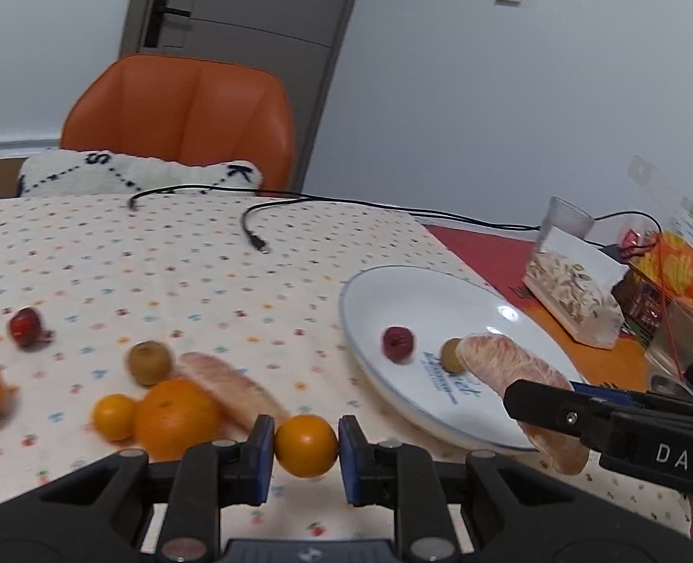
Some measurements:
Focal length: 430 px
[request] Which is nearer to us in this shot, the surface at <423, 348> or the surface at <68, 174>?
[reply] The surface at <423, 348>
[request] Find the depth of the surface at <152, 243>. [cm]
[reply] About 36.8 cm
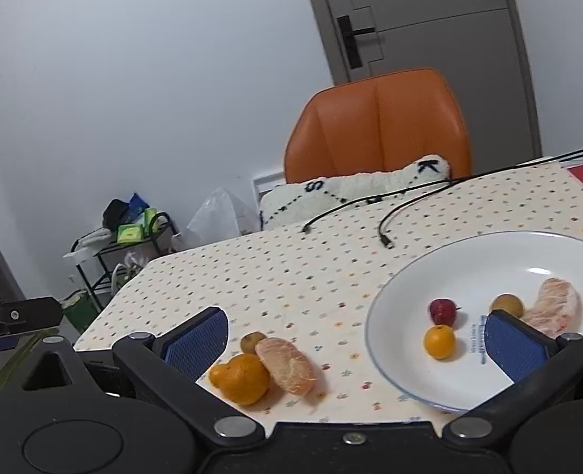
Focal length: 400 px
[request] Which is nearer to us in this shot, the surface at <149, 235> or the surface at <539, 46>?
[reply] The surface at <539, 46>
[request] Find the depth of the surface at <562, 109>. [cm]
[reply] About 126.8 cm
